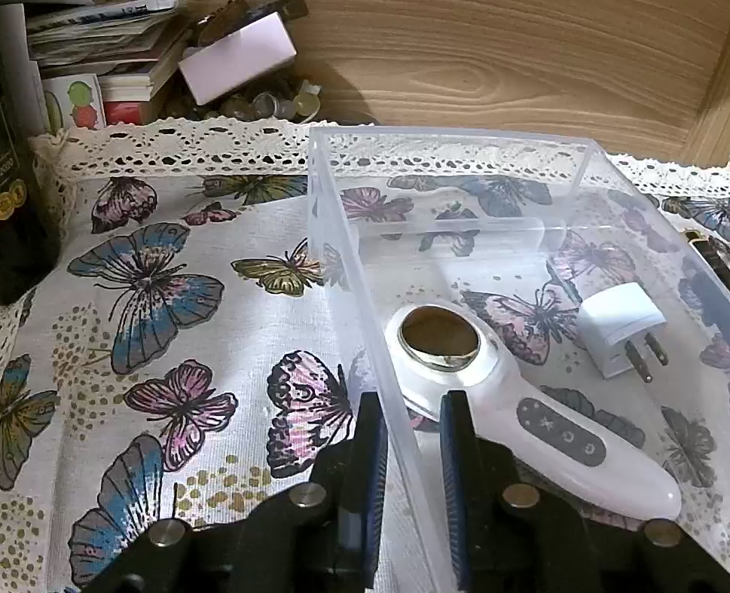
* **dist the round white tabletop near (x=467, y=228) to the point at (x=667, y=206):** Not in view
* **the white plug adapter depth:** 186 mm
